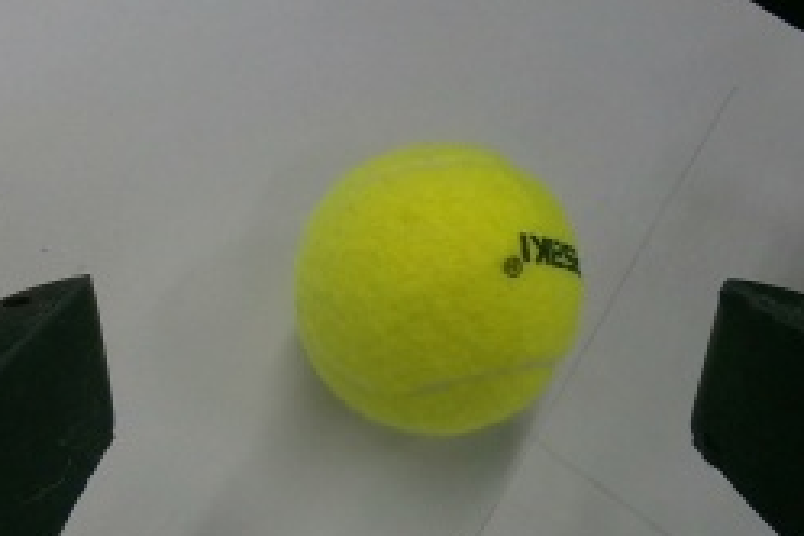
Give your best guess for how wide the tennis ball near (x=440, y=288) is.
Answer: 6.2 centimetres
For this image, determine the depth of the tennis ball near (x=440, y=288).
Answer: 13.5 centimetres
